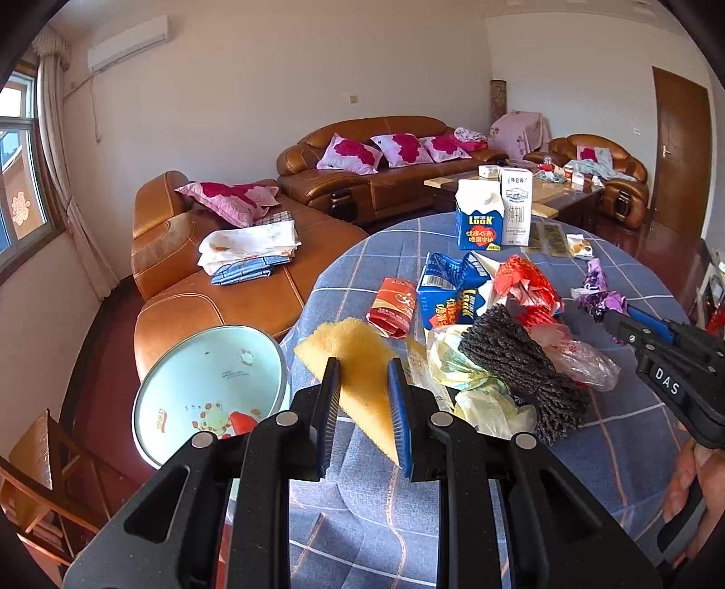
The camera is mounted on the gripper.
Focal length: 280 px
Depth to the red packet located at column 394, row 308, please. 30.4 cm
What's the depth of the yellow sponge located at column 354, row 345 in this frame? 12.9 cm
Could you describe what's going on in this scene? A gripper is holding a yellow, sponge-like piece above a round table covered with a blue checked cloth and scattered with cartons, wrappers and plastic bags. A pale basin sits beside the table. Behind it is a living room with brown leather sofas, pink and white cushions and a wooden door.
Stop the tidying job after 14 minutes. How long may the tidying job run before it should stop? 14 minutes
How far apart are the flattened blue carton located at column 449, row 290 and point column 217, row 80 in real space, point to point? 281.5 cm
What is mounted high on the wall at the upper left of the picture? A white air conditioner
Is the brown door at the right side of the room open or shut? The brown door is shut.
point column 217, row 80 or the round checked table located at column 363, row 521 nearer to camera the round checked table located at column 363, row 521
